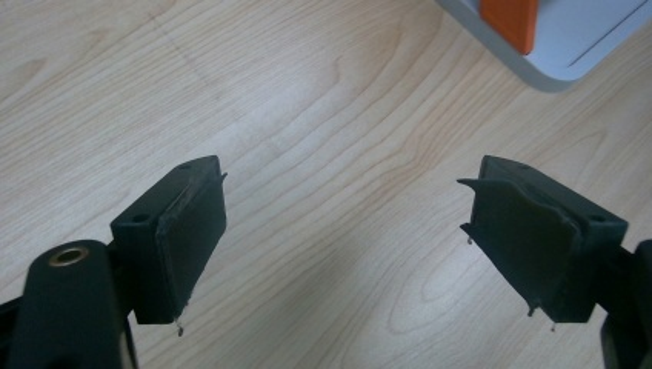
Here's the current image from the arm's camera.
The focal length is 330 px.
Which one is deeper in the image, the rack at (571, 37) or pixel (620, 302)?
the rack at (571, 37)
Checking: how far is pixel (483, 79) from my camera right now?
~20.5 centimeters
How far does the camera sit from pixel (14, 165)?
~16.3 centimeters
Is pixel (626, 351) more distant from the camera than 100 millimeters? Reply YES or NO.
NO
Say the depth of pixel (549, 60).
~20.3 centimeters
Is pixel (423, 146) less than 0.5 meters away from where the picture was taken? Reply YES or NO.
YES
